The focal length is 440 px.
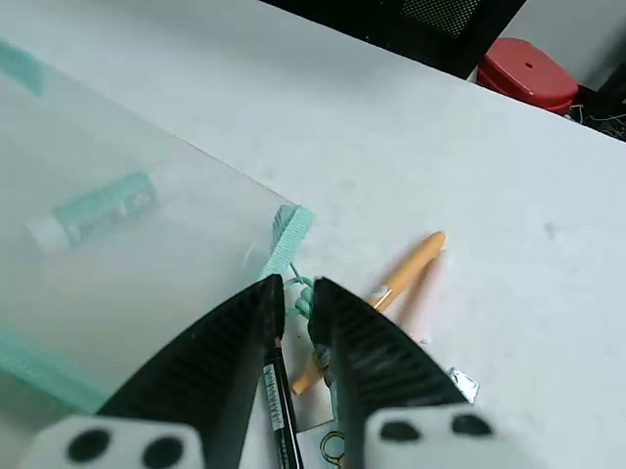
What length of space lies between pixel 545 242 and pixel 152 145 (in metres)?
0.28

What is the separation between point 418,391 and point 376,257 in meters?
0.18

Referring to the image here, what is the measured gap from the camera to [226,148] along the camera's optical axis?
293 mm

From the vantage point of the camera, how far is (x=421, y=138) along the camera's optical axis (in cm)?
35.5

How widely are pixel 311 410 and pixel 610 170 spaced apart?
1.167ft

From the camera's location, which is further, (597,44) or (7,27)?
(597,44)

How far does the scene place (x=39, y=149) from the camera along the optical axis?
252mm

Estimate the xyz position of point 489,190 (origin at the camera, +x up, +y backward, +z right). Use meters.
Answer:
(0.034, -0.337, 0.127)

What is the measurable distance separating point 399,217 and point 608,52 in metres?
1.60

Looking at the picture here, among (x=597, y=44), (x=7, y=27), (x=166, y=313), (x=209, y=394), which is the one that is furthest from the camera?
(x=597, y=44)

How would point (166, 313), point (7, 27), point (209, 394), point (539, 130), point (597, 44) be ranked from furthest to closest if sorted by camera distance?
point (597, 44)
point (539, 130)
point (7, 27)
point (166, 313)
point (209, 394)

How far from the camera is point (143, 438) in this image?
2.79 inches

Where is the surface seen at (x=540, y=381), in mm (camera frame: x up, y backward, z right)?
(-81, -245, 120)

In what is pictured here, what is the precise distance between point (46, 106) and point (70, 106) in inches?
0.53

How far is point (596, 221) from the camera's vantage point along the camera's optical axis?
34.7 centimetres

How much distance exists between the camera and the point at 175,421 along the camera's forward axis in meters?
0.08

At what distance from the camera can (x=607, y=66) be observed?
1512 mm

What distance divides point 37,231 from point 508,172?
32.5cm

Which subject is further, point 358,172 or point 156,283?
point 358,172

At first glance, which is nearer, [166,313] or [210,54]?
[166,313]

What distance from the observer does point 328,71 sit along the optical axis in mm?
376

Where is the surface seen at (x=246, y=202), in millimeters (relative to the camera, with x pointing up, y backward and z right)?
(20, -269, -47)

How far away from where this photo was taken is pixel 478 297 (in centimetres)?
27.0
